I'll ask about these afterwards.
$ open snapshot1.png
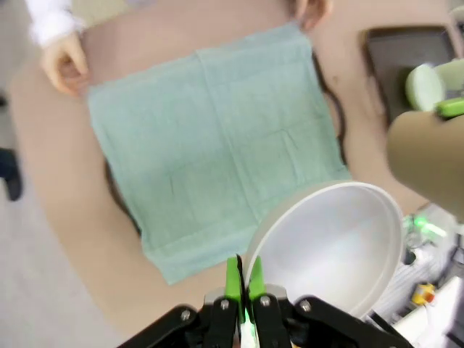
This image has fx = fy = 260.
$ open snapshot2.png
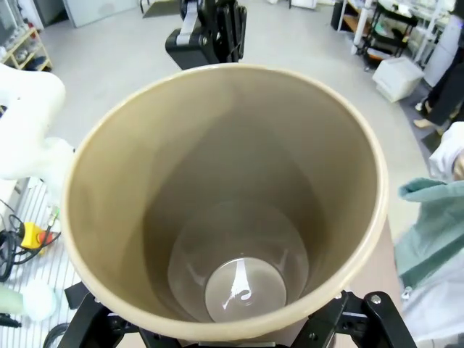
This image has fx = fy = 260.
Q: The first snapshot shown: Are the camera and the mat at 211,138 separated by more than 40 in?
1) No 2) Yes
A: 1
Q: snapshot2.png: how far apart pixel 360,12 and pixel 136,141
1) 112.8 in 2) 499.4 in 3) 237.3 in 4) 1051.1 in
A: 1
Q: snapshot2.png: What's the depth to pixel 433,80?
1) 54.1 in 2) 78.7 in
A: 2
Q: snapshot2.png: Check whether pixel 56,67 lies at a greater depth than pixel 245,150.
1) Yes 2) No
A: 1
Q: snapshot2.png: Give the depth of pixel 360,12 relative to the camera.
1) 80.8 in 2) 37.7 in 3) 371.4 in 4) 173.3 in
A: 1
